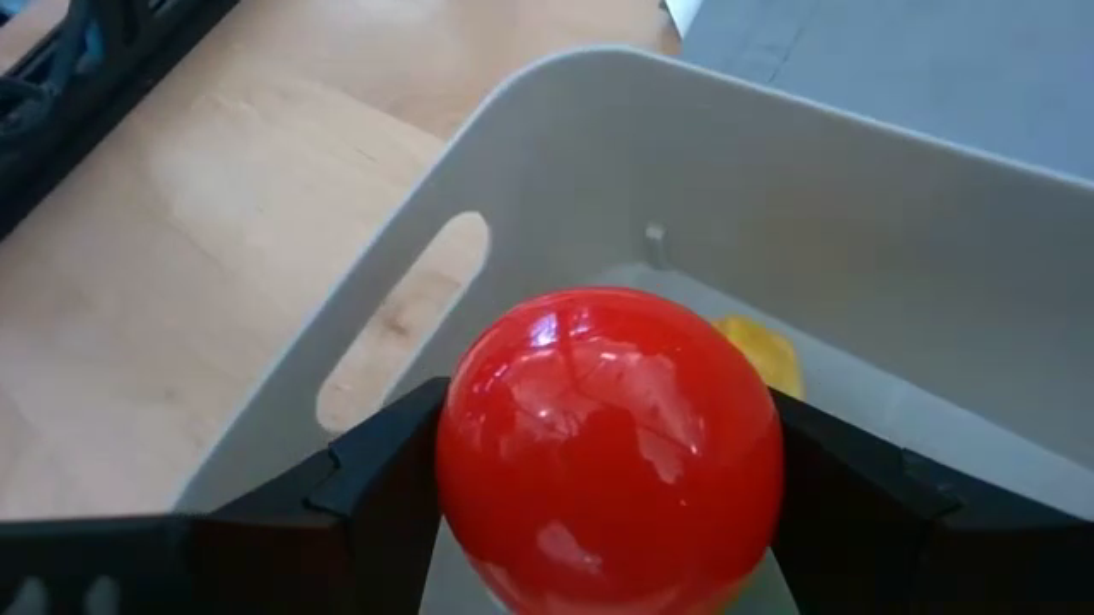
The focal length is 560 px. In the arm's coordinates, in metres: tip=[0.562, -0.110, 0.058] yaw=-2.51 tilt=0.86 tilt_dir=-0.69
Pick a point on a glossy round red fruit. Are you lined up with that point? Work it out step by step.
Glossy round red fruit: pixel (607, 448)
Where the gripper would land if it went straight down: (602, 409)
Offset right in the image ~ 0.007 m
Offset up in the image ~ -0.016 m
Image right, in the arm's axes = (cos(yaw), sin(yaw)) = (cos(-2.51), sin(-2.51)) = (-0.807, -0.590)
Image up, in the arm's axes = (-sin(yaw), cos(yaw)) = (0.590, -0.807)
Move = offset right * image right + offset up * image up = 0.007 * (-0.807, -0.590) + (-0.016) * (0.590, -0.807) = (-0.015, 0.009) m
Goal = tip + move = (0.562, -0.110) + (-0.015, 0.009) = (0.547, -0.101) m
Distance to move = sqrt((-0.015)**2 + 0.009**2) = 0.017 m
Lined up (within 0.02 m)? 0.017 < 0.02, so yes
